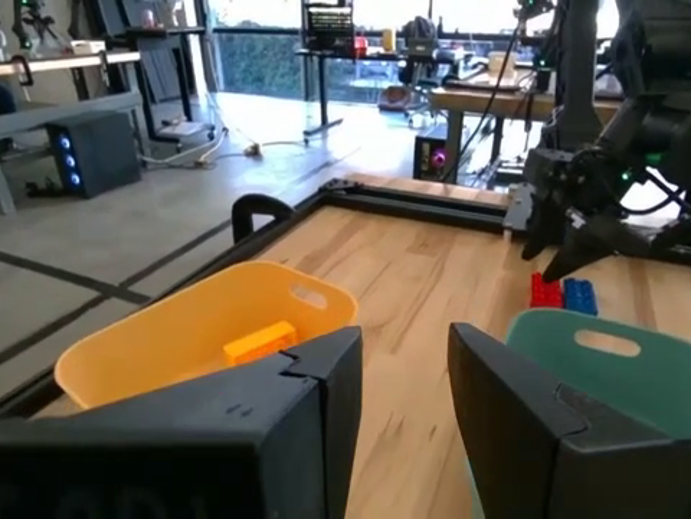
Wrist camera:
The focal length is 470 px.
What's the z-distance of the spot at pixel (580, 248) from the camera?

Roughly 47.5 cm from the viewpoint.

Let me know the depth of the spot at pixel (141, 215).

Approximately 292.4 cm.

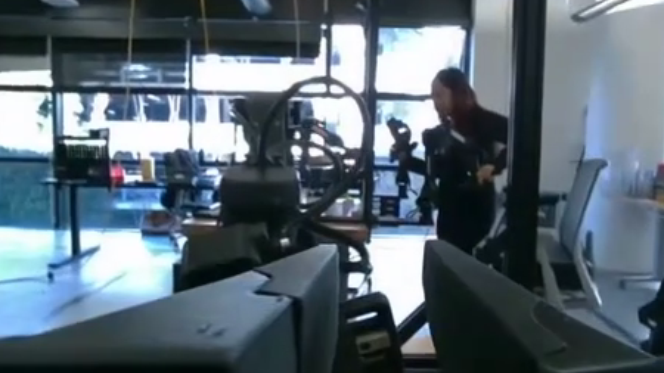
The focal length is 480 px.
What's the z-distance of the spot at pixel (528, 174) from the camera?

Roughly 65.8 cm from the viewpoint.

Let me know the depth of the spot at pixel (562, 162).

Approximately 393.9 cm.

